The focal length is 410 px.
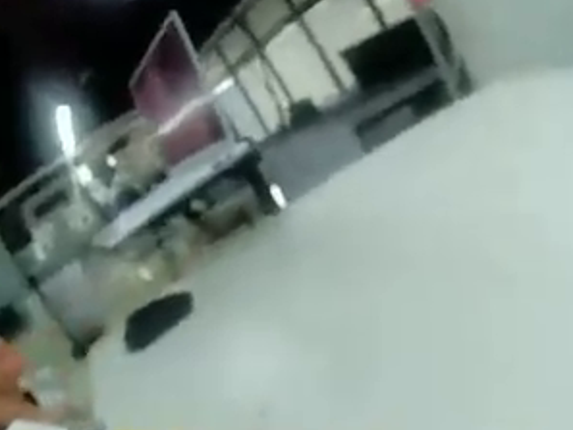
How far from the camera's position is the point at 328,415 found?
0.209m

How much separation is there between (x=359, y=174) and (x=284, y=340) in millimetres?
474

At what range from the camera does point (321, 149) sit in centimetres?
259.6

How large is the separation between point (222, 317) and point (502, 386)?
0.306 metres

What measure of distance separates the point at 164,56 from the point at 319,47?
400.9 cm

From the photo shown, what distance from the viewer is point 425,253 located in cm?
33.9

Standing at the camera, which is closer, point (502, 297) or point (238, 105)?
point (502, 297)

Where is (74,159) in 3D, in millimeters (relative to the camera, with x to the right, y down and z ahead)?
(-2288, -717, 4074)

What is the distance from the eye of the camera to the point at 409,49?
3223 millimetres

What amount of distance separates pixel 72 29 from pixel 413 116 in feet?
7.617

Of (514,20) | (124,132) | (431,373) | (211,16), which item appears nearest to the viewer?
(431,373)

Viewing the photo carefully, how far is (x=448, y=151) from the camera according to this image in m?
0.613

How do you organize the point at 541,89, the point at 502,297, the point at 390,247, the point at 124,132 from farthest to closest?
the point at 124,132, the point at 541,89, the point at 390,247, the point at 502,297

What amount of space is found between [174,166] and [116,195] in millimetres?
3819

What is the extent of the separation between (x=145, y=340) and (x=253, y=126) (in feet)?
17.469

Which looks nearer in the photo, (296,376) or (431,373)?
(431,373)

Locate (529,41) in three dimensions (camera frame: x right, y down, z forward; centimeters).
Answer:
(175.3, -135.1, 239.9)

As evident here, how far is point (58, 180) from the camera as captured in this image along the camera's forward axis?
3.969 metres

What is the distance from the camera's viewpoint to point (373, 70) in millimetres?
3623

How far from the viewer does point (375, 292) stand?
0.320 m

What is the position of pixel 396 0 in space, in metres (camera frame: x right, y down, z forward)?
(1.055, -2.050, 3.379)

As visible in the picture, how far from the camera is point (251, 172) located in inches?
32.44

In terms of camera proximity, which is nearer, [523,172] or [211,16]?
[523,172]
